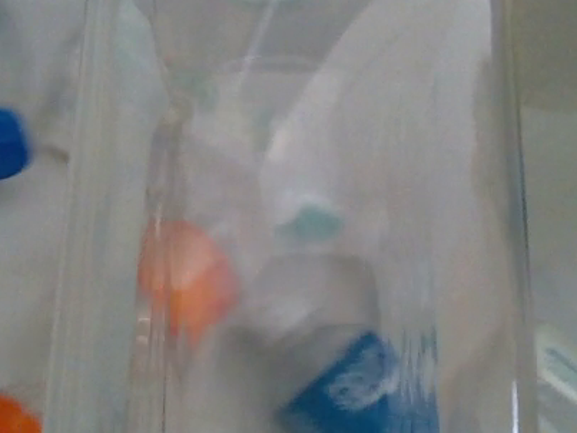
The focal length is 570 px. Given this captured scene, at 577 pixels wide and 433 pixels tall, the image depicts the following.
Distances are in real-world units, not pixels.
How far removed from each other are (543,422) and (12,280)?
0.985 feet

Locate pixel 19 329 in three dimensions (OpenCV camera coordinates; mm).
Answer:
(-116, 48, 237)

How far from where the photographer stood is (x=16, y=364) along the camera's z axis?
0.228 m

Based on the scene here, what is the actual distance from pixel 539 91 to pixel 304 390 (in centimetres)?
18.0

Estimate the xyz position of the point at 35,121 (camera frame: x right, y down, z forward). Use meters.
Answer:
(-0.139, -0.052, 0.306)

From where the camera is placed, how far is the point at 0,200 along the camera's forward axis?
10.55 inches

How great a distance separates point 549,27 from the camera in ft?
0.852

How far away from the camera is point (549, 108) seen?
0.280 m

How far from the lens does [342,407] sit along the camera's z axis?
0.235 meters

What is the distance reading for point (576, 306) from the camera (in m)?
0.487

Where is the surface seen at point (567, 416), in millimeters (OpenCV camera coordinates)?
(158, 113, 316)

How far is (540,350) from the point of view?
0.313 meters

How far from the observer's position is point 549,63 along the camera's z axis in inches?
10.52

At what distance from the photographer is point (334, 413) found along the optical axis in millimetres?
237
